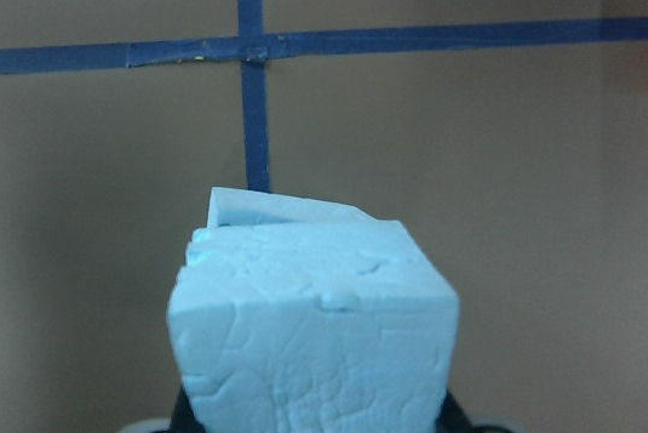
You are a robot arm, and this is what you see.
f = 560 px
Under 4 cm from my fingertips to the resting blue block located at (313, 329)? No
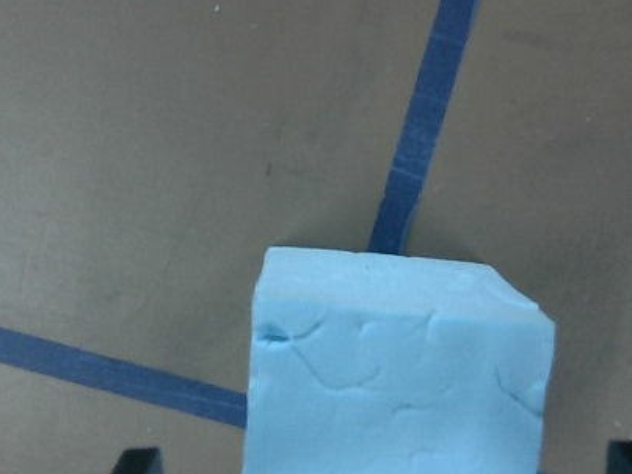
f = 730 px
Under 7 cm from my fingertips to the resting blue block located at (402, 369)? Yes
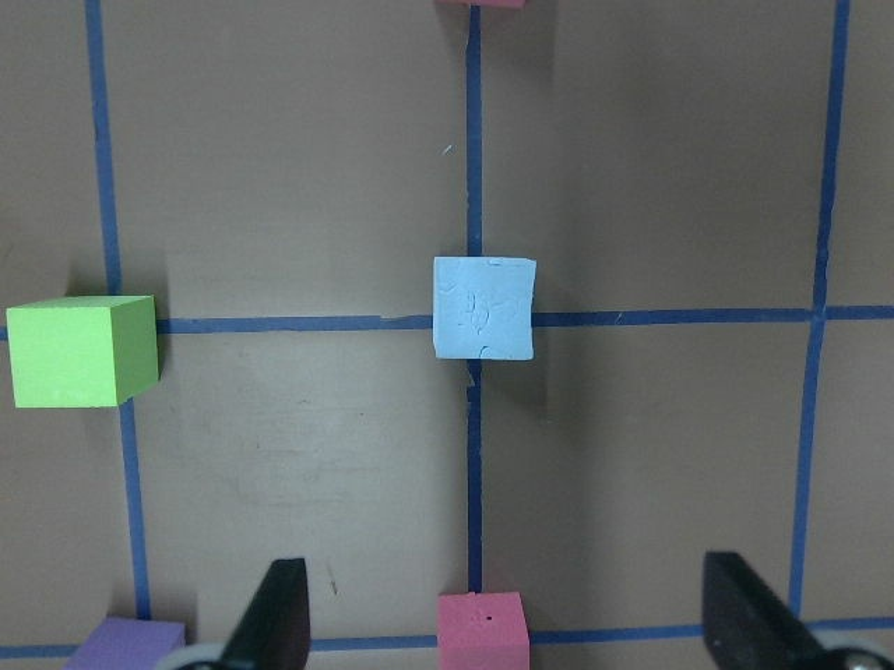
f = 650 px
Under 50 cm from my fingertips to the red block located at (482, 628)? Yes
